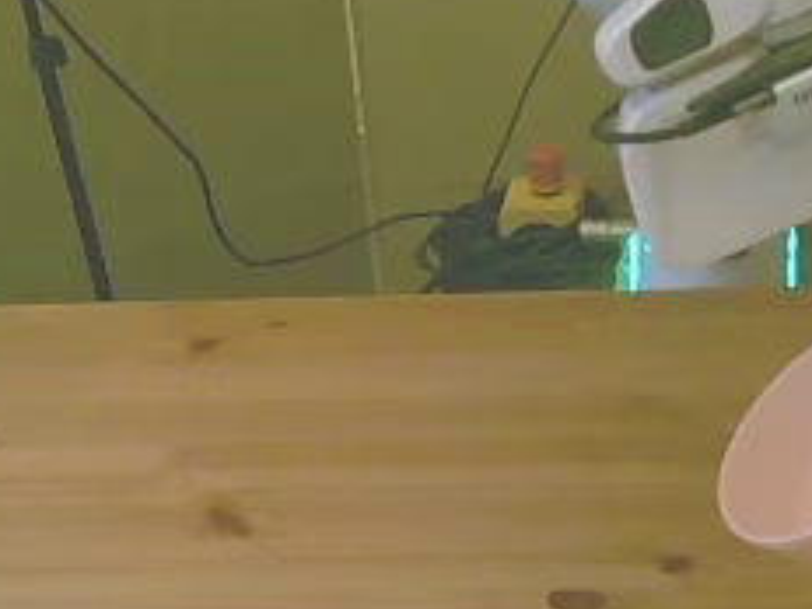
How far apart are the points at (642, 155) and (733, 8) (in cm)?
6.6
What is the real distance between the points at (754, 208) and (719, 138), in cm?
3.1
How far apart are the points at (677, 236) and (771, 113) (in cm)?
6.0
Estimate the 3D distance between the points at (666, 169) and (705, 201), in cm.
2.0
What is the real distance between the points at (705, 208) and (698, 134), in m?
0.029
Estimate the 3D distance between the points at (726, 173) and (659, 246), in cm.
3.9
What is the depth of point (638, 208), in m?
0.552
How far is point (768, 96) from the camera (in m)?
0.542
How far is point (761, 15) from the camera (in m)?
0.509
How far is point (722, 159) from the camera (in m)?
0.548
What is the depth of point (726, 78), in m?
0.527
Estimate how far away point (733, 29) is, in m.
0.514
